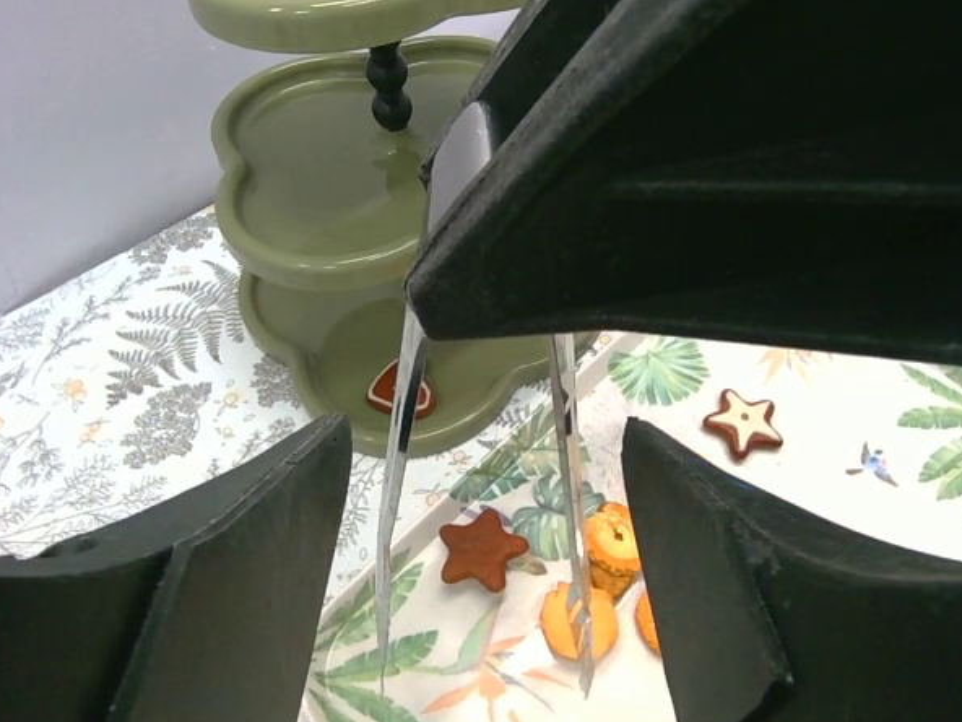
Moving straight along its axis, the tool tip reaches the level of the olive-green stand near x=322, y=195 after 22 cm.
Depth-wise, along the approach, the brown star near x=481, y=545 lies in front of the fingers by 7 cm.
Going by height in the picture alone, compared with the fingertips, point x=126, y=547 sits lower.
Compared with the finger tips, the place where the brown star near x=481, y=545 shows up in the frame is lower.
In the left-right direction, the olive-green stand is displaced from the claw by 10 cm to the left.
